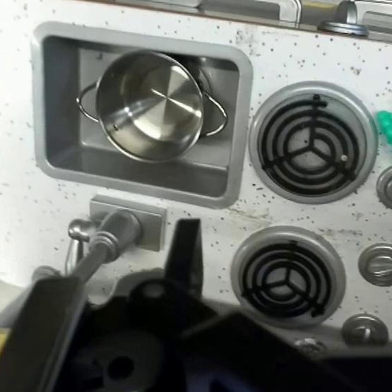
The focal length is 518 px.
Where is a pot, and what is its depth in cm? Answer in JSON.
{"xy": [151, 106], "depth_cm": 59.4}
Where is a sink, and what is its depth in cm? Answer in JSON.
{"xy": [141, 176], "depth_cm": 61.7}
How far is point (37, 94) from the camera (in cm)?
60.3
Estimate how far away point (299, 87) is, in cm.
52.9
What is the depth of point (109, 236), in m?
0.60
